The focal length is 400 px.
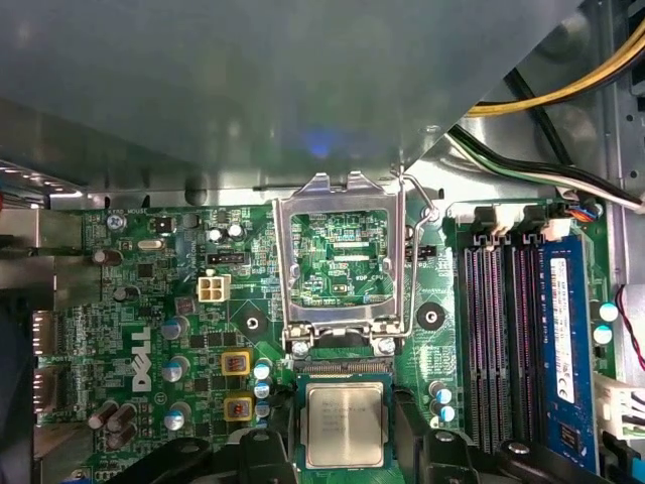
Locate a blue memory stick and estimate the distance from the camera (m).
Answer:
(568,333), 0.146 m

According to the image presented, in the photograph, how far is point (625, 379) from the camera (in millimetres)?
176

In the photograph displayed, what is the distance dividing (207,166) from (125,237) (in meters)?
0.06

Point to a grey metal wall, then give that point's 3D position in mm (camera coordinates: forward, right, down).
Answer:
(252,91), at (78, -14, -31)

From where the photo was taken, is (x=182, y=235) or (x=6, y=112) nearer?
(x=6, y=112)

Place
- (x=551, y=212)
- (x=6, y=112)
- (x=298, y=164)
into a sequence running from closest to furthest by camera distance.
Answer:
(x=6, y=112), (x=298, y=164), (x=551, y=212)

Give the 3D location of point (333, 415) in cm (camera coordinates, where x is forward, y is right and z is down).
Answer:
(14.8, 0.4, 6.3)

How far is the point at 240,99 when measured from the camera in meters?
0.08

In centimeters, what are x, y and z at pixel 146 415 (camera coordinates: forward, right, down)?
(16.3, -7.3, 7.0)

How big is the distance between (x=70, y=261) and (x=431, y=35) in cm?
14.2

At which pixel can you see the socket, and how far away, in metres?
(342, 369), 0.156 metres

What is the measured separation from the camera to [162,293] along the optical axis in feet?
0.54

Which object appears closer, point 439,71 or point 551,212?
point 439,71

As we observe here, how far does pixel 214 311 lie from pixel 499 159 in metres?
0.14

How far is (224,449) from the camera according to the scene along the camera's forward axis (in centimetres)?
10.6

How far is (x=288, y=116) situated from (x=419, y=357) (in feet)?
0.39

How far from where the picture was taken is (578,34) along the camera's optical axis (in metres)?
0.19

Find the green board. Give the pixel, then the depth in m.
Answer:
[151,303], 0.165 m

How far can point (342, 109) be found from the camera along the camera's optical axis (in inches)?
3.52

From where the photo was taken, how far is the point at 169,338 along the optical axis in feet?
0.51

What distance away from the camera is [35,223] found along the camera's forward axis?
0.14 metres
